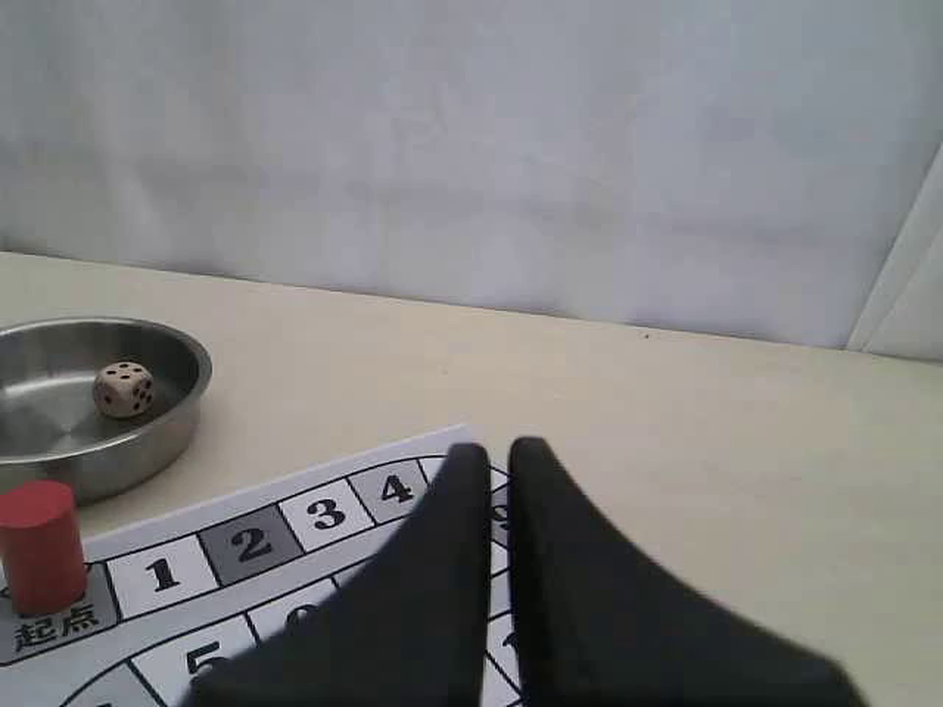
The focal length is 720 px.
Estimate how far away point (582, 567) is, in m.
0.076
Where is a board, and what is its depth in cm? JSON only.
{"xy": [221, 508], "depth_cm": 43.2}
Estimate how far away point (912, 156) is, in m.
0.609
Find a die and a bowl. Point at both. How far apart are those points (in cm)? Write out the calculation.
Die: pixel (124, 388), depth ≈ 48.8 cm
Bowl: pixel (174, 424), depth ≈ 44.4 cm
Difference in the image plane ≈ 5.4 cm
Depth difference = 48.8 - 44.4 = 4.4 cm
Total distance = √(difference in the image plane² + depth difference²) = √(5.4² + 4.4²) = 7.0 cm
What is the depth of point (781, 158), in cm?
62.2
